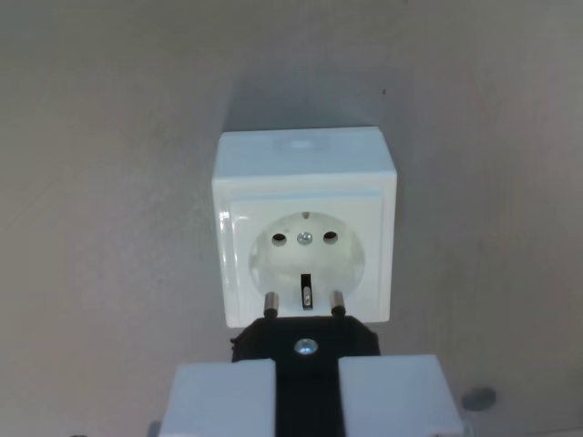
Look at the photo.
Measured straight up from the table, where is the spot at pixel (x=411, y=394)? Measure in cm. about 14.0 centimeters
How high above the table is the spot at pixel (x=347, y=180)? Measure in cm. about 4.7 centimeters
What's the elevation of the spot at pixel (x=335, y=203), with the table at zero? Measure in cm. about 5.0 centimeters
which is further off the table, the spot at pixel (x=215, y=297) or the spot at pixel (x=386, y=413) the spot at pixel (x=386, y=413)
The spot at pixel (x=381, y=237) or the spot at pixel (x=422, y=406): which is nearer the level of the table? the spot at pixel (x=381, y=237)
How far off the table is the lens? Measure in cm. about 21.3 centimeters
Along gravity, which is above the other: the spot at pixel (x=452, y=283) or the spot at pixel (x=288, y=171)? the spot at pixel (x=288, y=171)
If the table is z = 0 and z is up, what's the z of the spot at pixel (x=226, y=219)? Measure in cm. about 4.9 centimeters
